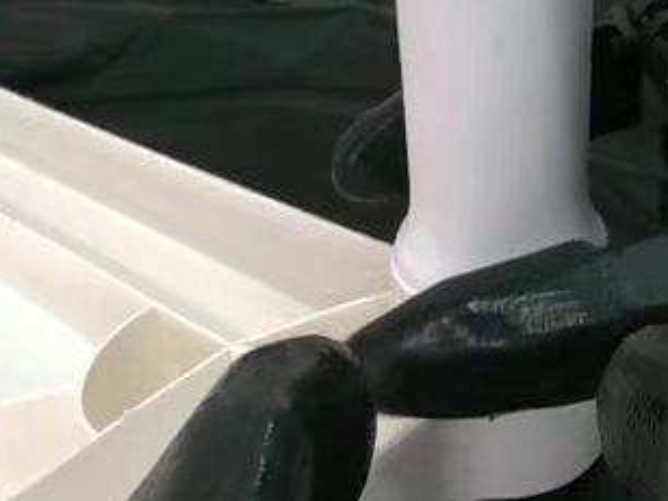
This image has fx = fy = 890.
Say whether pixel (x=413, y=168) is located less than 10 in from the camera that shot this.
yep
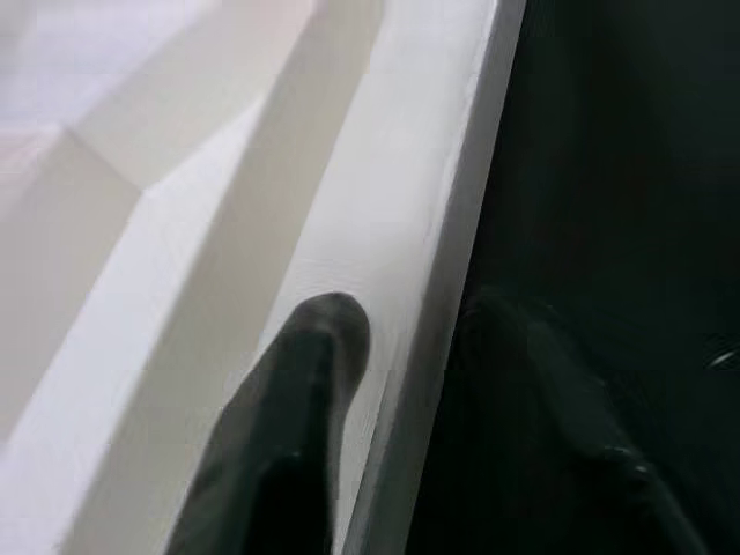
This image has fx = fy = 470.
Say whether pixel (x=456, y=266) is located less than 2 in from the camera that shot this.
nope
